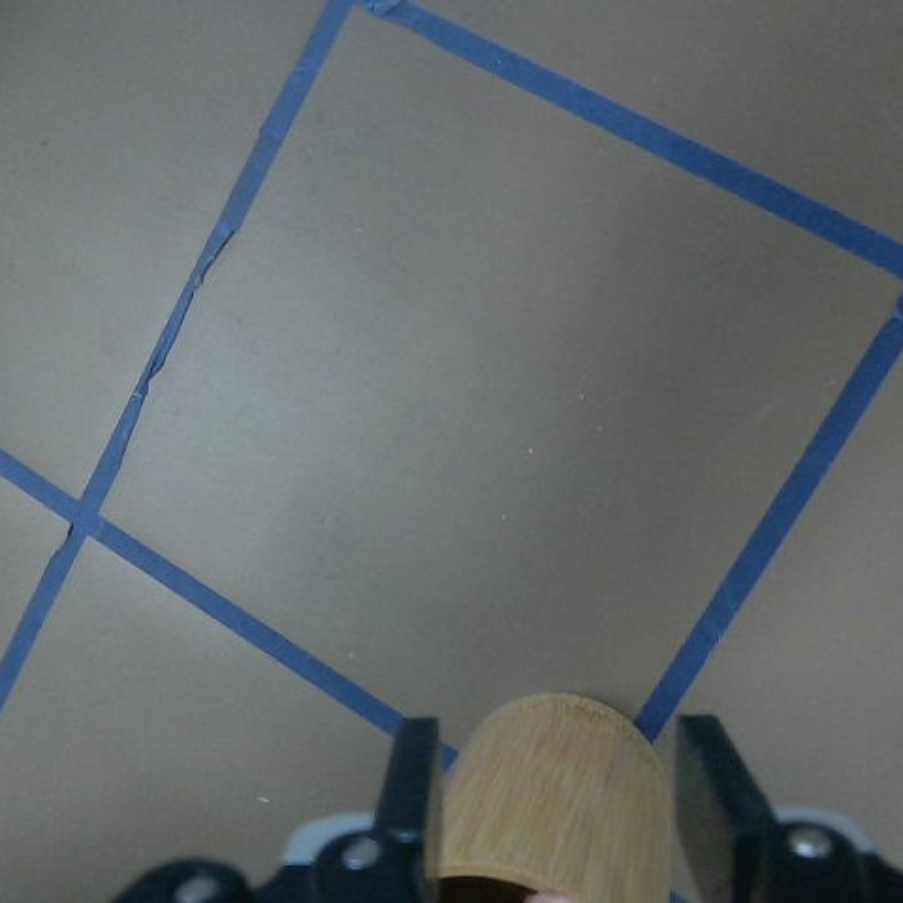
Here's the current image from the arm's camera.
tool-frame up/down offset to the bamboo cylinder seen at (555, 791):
down by 0.047 meters
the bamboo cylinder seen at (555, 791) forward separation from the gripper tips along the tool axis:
0.081 meters
